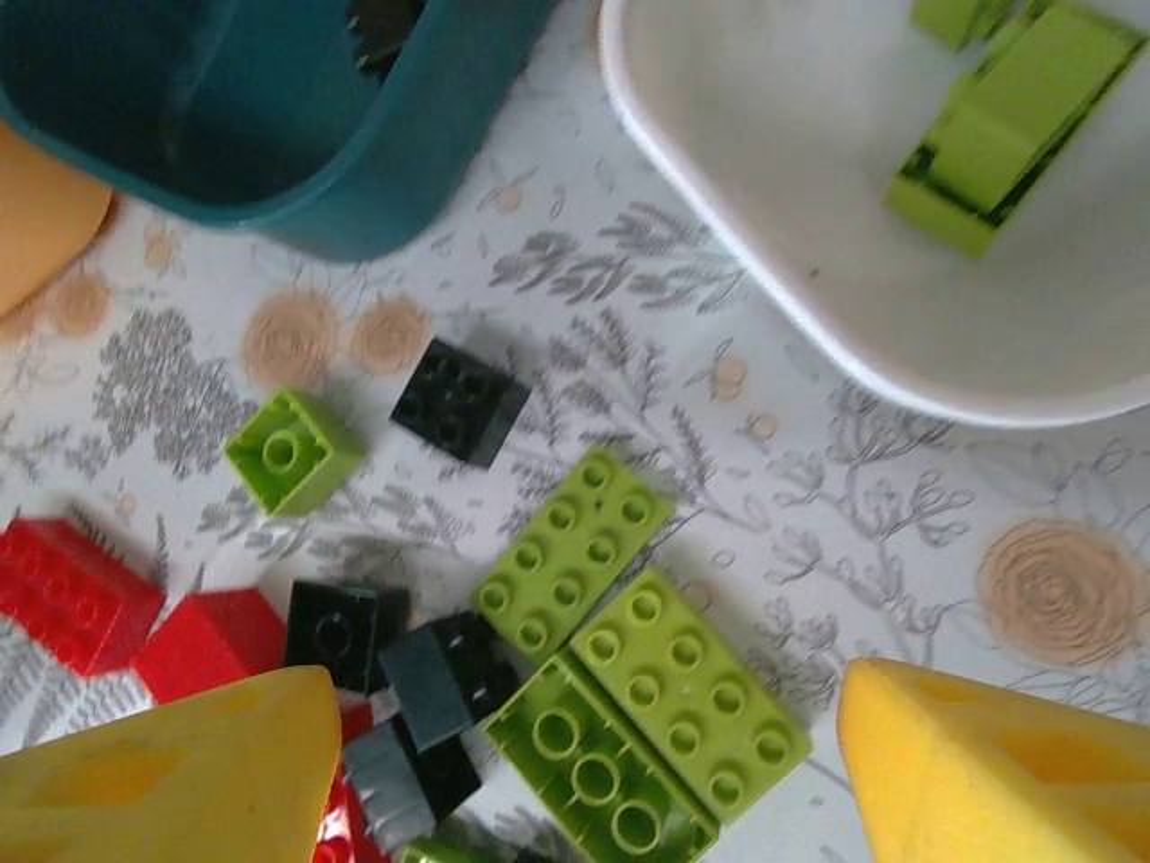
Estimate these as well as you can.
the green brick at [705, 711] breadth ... 32 mm
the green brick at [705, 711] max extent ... 63 mm
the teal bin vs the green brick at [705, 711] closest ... the green brick
